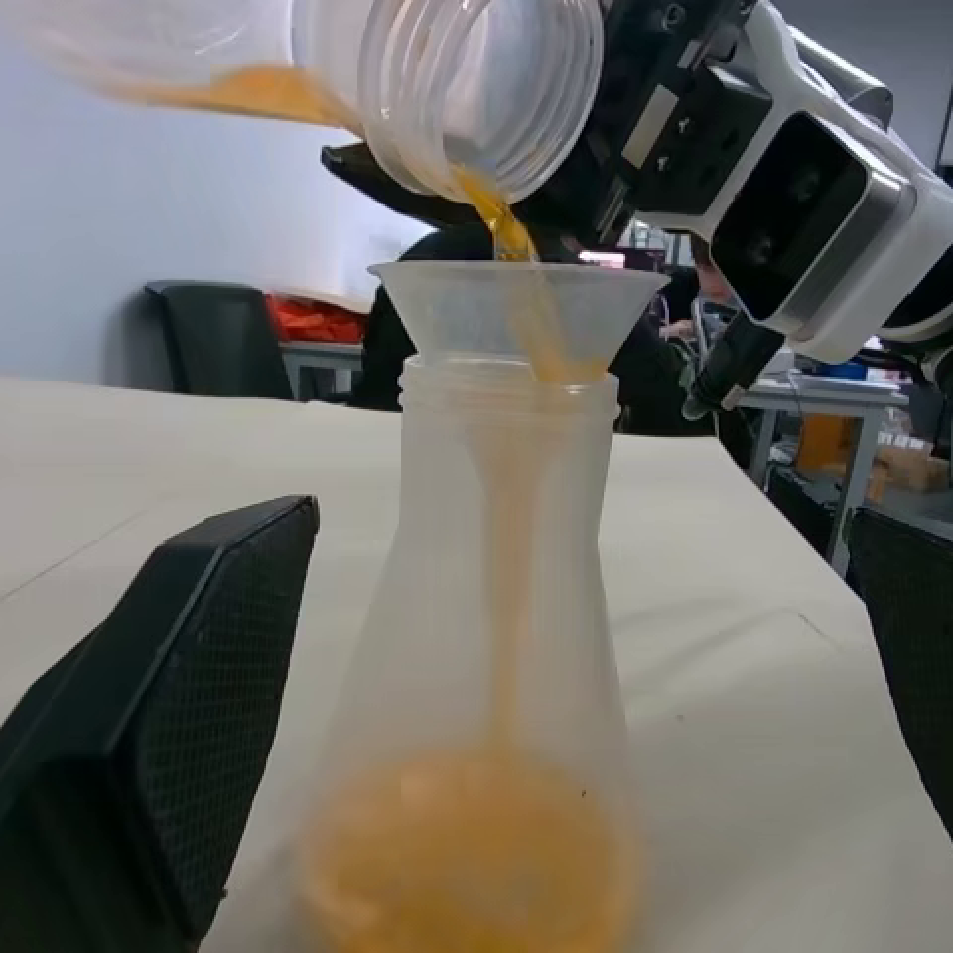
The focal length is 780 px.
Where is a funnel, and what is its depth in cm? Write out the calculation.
Pixel: (463, 308)
Opposite edges: (514, 362), (518, 263)
Size in pixels = sqrt((518 - 514)^2 + (362 - 263)^2) = 99 px
True size: about 1.7 cm
Distance from the camera = focal length * true size / size in pixels = 780 * 1.7 / 99 = 13.4 cm
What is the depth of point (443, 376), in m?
0.138
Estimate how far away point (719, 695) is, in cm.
33.0
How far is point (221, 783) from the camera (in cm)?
7.0
